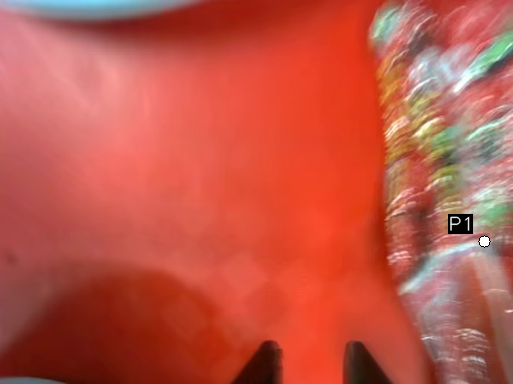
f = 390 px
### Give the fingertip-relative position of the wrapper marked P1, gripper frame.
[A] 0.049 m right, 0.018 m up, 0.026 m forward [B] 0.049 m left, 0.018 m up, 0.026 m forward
[A]

